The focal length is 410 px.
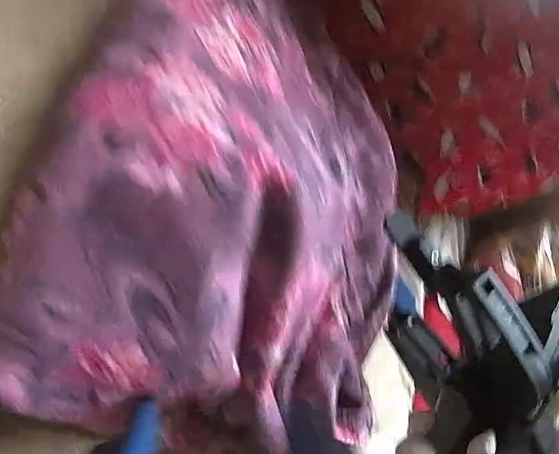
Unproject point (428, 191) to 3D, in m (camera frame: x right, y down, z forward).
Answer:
(0.230, -0.061, 0.615)

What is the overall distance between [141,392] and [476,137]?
0.534 metres

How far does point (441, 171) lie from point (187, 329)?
53.3cm

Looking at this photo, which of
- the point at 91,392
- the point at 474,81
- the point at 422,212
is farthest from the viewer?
the point at 422,212

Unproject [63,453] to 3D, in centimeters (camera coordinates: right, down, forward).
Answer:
(-8.2, 8.5, 12.5)

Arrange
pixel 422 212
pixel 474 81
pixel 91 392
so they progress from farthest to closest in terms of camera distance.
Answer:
pixel 422 212, pixel 474 81, pixel 91 392

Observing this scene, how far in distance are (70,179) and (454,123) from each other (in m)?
0.497

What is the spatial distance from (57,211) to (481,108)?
1.657 feet

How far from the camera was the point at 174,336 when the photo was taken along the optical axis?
127 mm

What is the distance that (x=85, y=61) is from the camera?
17.1cm

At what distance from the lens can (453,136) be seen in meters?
0.517

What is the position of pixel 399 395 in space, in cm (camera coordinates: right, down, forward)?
(13.8, 18.1, 42.0)

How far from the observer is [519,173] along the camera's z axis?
55.1 cm

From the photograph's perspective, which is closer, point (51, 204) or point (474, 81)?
point (51, 204)

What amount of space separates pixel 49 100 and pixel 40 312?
9.8cm

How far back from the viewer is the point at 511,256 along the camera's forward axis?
862 millimetres

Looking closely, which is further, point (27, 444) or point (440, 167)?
point (440, 167)

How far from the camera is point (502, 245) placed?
0.866 meters

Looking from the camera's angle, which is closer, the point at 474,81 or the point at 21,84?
the point at 21,84

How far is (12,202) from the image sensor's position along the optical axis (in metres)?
0.135

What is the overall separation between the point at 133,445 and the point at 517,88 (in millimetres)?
534

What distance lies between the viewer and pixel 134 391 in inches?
4.64

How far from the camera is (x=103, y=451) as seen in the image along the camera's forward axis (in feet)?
0.254
